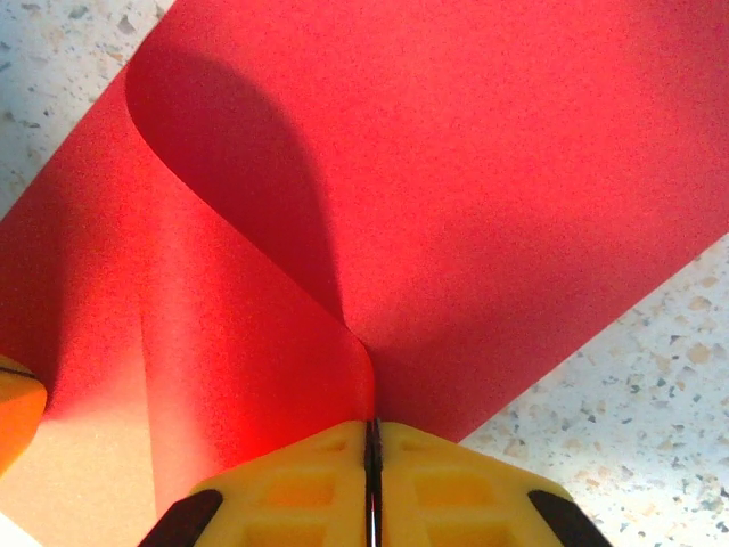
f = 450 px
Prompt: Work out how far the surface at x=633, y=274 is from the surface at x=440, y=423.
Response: 1.9in

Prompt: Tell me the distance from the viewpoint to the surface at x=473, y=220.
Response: 3.4in

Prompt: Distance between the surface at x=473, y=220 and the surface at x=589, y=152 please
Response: 1.0in

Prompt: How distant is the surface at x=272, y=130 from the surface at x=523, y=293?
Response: 2.3in

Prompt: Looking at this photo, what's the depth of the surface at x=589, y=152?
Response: 3.2in

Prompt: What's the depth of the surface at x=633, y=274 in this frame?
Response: 3.4in

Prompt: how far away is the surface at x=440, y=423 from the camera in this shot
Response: 3.7in

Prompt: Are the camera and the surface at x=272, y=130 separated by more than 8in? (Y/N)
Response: N

